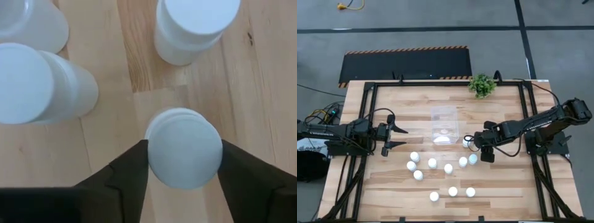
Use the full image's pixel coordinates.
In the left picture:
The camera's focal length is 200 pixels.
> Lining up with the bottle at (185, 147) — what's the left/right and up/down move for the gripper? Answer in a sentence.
You'd go 0.0 cm to the right and 0.6 cm up.
